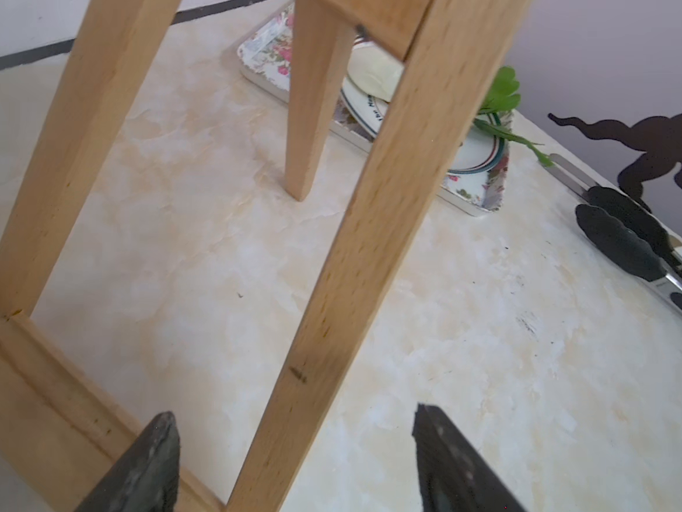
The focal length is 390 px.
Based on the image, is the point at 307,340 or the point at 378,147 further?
the point at 307,340

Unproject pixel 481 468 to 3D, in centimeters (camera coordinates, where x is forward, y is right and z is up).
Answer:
(8.1, 2.5, -3.6)

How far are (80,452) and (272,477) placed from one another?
7.3 centimetres

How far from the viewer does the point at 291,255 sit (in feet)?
0.970

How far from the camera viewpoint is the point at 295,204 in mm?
320

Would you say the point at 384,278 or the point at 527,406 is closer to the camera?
the point at 384,278

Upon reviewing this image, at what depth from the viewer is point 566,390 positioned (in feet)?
1.109

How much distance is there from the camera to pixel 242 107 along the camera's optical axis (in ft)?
1.155

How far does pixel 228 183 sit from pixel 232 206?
2.2 centimetres

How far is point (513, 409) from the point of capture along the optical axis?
0.309m

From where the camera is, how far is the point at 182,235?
265 mm

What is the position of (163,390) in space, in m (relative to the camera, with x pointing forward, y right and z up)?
(0.216, -0.100, -0.070)

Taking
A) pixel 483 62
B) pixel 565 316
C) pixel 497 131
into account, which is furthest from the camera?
pixel 497 131

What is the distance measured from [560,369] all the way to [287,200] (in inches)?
9.98

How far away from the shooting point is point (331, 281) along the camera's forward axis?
0.111 metres

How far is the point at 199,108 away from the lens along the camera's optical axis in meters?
0.330

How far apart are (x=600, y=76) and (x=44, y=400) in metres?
0.680

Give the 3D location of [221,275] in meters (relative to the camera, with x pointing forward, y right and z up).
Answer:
(0.263, -0.084, -0.012)

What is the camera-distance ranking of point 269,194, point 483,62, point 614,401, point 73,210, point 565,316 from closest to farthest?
1. point 483,62
2. point 73,210
3. point 269,194
4. point 614,401
5. point 565,316

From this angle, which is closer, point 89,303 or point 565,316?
point 89,303

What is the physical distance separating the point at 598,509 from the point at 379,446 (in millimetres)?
157

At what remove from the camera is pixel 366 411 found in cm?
26.2

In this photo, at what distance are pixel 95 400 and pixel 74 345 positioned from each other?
74mm
